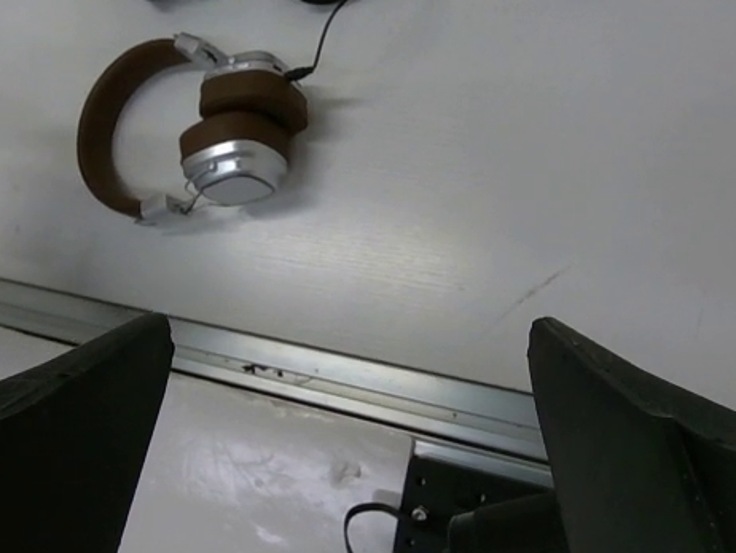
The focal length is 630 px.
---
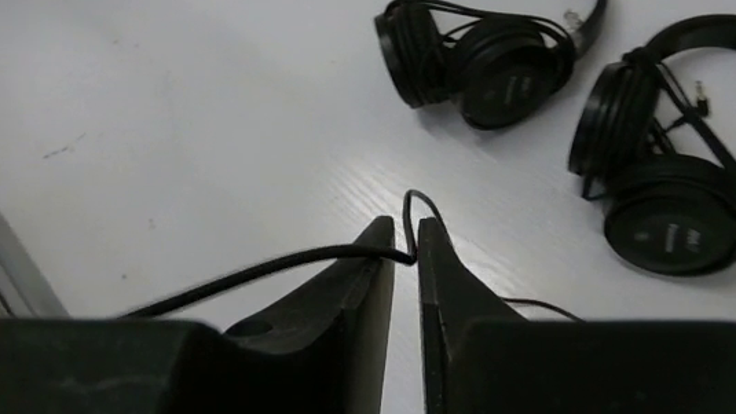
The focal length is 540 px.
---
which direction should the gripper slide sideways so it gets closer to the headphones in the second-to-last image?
left

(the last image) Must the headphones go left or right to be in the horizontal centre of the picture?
left

